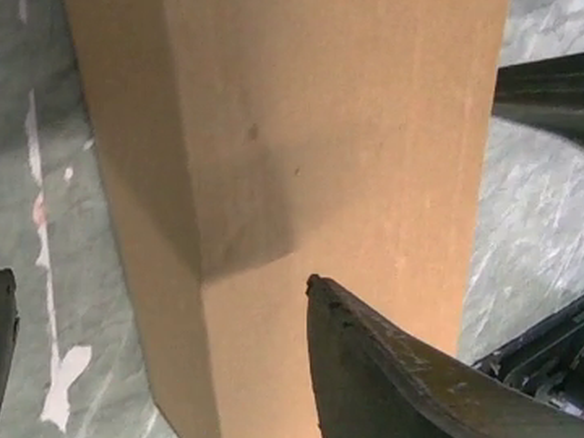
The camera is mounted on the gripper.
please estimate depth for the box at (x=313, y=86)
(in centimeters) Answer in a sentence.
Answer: In this image, the depth of the box at (x=313, y=86) is roughly 14 cm.
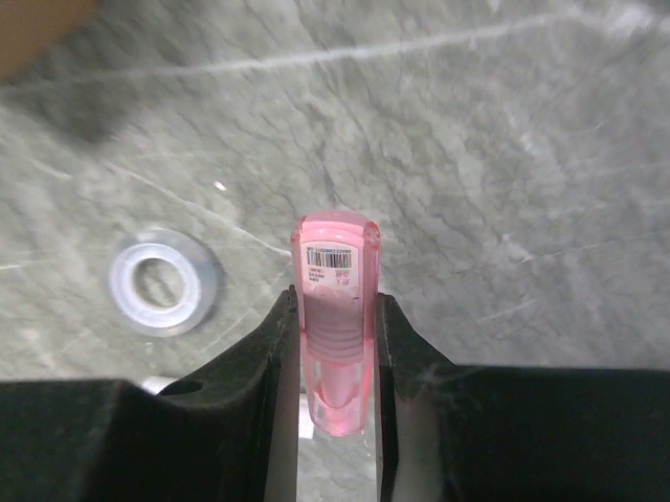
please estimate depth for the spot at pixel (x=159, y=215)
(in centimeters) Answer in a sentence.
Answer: In this image, the depth of the spot at pixel (x=159, y=215) is roughly 21 cm.
